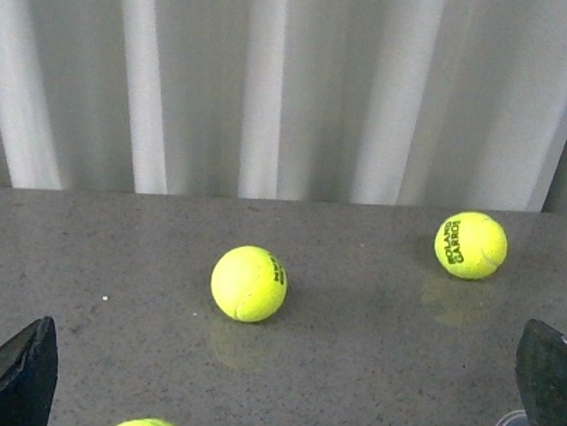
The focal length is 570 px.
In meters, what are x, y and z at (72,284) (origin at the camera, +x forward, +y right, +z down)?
(0.527, -0.204, 0.069)

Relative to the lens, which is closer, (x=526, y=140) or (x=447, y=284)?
(x=447, y=284)

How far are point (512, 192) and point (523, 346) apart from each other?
68.9 cm

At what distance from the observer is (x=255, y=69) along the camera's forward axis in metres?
0.633

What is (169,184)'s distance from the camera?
2.266 ft

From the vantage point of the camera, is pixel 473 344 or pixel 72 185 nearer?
pixel 473 344

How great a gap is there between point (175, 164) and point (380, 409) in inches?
15.06

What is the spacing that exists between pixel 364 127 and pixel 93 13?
0.338 metres

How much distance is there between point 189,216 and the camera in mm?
660

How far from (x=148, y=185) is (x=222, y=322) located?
263 millimetres

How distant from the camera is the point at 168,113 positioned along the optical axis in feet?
2.105

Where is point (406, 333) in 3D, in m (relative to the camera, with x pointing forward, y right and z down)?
(0.523, 0.111, 0.110)

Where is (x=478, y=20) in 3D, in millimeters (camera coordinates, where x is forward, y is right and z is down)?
(636, 211, -209)

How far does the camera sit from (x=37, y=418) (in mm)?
87

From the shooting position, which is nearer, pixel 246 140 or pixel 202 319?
pixel 202 319

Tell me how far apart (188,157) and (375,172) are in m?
0.233

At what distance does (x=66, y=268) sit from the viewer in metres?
0.548

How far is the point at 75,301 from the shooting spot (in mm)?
507

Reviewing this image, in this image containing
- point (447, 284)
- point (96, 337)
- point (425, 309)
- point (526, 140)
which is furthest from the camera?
point (526, 140)

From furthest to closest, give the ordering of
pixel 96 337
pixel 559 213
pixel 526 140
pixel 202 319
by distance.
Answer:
pixel 559 213 > pixel 526 140 > pixel 202 319 > pixel 96 337

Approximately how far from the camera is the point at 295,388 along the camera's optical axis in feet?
1.471

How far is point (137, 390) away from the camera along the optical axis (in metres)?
0.426

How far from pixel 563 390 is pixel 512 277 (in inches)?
22.54
